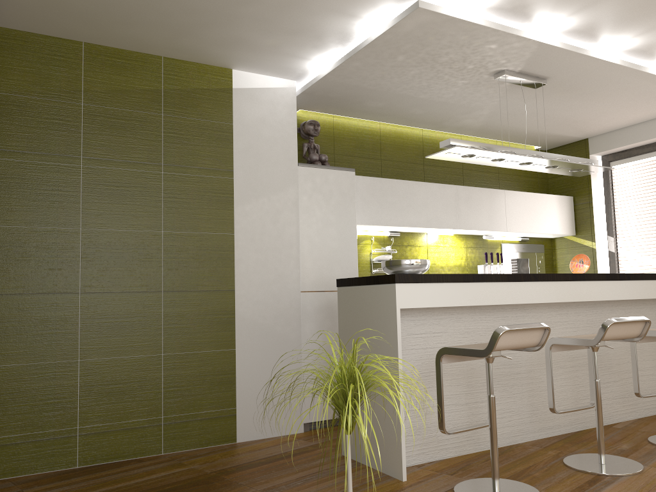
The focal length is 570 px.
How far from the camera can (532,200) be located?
19.6 ft

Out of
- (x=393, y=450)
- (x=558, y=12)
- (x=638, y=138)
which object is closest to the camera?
(x=393, y=450)

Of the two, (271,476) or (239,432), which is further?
(239,432)

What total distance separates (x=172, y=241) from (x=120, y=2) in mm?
1533

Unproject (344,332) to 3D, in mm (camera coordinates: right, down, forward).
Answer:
(110, 557, 3669)

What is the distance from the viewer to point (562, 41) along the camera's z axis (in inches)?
156

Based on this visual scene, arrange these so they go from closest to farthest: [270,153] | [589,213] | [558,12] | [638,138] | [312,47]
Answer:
[558,12], [312,47], [270,153], [638,138], [589,213]

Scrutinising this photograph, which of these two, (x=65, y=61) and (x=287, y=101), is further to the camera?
(x=287, y=101)

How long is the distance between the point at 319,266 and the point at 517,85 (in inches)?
84.6

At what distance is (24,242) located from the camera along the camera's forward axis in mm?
3503

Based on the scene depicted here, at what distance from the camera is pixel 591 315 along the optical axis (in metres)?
4.32

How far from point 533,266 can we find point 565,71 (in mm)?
2635

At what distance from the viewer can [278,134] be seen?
4.44 meters

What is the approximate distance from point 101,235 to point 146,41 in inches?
52.4

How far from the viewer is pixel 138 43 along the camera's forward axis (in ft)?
12.6

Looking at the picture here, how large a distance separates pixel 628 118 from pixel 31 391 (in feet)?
18.2

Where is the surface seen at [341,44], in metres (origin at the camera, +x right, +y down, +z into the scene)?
(0.10, -1.39, 3.93)

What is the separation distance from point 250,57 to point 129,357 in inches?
88.7

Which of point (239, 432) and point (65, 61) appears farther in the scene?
point (239, 432)

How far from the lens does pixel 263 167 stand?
14.3 ft

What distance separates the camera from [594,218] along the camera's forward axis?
6.11m

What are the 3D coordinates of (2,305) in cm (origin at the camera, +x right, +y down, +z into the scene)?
(-196, 36, 341)

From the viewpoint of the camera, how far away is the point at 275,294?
4.30 m
